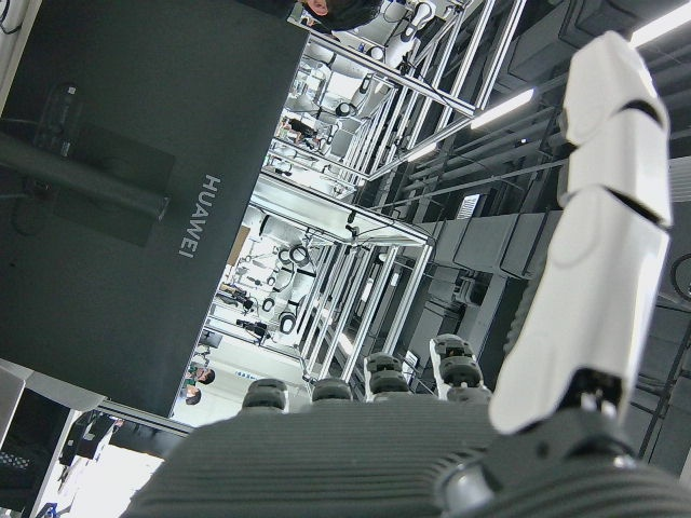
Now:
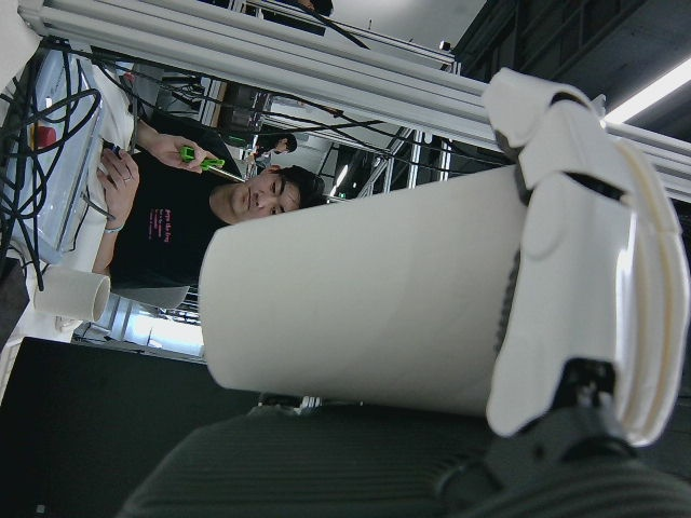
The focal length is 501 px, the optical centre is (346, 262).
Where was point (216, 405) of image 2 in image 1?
[236, 36]
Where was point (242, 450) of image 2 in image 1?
on the gripper
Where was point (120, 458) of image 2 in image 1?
[144, 63]
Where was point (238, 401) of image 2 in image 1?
[256, 38]
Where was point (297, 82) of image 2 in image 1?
out of view
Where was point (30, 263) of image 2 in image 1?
out of view
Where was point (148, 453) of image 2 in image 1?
[169, 65]
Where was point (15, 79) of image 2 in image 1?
out of view
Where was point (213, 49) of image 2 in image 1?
out of view
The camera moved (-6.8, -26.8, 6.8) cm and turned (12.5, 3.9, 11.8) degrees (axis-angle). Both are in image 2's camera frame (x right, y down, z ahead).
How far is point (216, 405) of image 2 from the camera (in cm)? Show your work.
In image 1: (236, 36)
Lens distortion: small
Corrected for the turn = (236, 36) rotated by (-12.5, -3.9, -11.8) degrees = (177, 182)
Shift in y = 182 - 405 = -223 px
Pixels from centre = 182 - 262 = -80 px
Depth = (focal length * move down - pixels from centre * move ahead) / shift = (501 * (-26.8) - (-80) * 6.8) / (-223) = (-13426.8 - (-544)) / (-223) = -12882.8 / (-223) = 57.8 cm
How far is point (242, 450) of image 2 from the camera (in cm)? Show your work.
In image 1: it moves with the camera, so can't triangulate
Depth: about 9.0 cm
